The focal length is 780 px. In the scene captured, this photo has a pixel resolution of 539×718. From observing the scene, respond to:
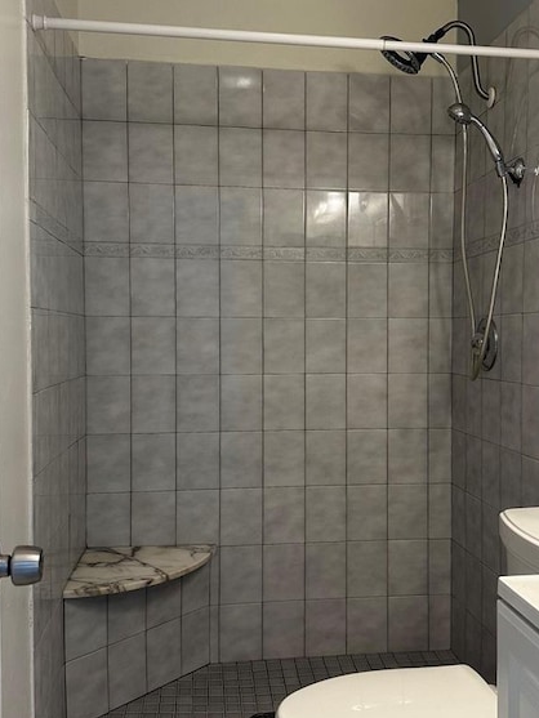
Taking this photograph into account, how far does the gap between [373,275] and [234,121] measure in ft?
2.45

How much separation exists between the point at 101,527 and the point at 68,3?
179 cm

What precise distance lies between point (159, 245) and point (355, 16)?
112 cm

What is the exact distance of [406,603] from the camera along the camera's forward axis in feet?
9.69

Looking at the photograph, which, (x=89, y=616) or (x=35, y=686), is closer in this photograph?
(x=35, y=686)

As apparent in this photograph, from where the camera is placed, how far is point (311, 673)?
2.79 metres

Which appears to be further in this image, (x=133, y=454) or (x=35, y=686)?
(x=133, y=454)

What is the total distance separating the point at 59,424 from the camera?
2.29m

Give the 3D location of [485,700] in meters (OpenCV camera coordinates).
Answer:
(0.46, 0.73, 1.65)

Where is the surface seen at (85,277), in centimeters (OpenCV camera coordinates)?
(-64, -28, 278)

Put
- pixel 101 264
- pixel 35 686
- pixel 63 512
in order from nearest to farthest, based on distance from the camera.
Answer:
pixel 35 686, pixel 63 512, pixel 101 264

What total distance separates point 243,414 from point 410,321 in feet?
2.35

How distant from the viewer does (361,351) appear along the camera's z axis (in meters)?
2.91

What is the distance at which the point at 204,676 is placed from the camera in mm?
2764

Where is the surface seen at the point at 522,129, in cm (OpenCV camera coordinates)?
(73, -66, 223)

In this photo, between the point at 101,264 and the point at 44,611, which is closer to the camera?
the point at 44,611

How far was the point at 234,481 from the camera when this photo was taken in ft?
9.45

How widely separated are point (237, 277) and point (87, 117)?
76 cm

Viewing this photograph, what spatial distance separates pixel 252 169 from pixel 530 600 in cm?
203

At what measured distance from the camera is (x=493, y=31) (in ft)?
8.21

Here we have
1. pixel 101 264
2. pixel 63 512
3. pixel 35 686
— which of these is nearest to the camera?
pixel 35 686

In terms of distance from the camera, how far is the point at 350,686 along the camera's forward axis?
1754 millimetres

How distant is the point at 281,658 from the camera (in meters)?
2.92
